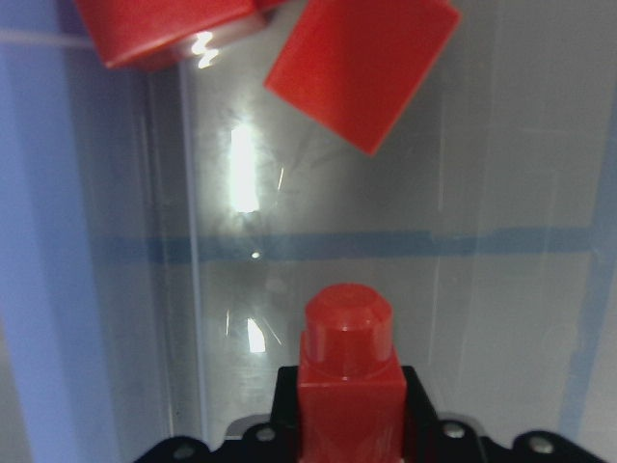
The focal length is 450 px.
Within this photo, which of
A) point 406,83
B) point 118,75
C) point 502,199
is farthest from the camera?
point 502,199

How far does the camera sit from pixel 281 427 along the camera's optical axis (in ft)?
0.38

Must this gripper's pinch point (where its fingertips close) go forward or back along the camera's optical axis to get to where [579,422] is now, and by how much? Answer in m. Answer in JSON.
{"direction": "forward", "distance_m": 0.026}

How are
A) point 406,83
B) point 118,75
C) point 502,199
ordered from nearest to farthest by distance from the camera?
point 406,83 < point 118,75 < point 502,199

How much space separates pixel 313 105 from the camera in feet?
0.36

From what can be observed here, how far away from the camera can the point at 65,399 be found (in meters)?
0.13

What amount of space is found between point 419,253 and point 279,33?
87 mm

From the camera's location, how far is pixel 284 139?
0.482ft

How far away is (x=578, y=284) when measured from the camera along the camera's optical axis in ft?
0.55

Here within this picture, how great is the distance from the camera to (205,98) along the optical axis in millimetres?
142

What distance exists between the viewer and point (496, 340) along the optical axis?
17.3cm

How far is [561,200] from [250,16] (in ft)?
0.39

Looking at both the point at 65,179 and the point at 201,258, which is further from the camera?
the point at 201,258

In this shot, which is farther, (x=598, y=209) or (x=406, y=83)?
(x=598, y=209)

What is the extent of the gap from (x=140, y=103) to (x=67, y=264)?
0.179 ft

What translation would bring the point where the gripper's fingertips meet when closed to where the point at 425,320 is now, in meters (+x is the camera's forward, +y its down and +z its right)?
(0.009, -0.024, 0.031)

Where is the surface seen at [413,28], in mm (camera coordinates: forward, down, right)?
(105, -48, 24)

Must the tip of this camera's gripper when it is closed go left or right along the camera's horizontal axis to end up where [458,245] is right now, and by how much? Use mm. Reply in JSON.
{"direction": "right", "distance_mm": 40}

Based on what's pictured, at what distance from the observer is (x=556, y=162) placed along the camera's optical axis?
0.496 feet

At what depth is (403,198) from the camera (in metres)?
0.15

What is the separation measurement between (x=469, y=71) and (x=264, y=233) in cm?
8.5

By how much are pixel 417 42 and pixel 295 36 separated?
29 millimetres

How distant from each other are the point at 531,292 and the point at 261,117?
117mm

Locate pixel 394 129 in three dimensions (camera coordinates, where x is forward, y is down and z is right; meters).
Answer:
(0.147, -0.034, 0.027)

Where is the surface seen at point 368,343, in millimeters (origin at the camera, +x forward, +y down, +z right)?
(127, 31, 16)

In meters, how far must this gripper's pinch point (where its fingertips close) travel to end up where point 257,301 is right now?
0.05

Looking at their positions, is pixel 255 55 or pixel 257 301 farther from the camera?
pixel 257 301
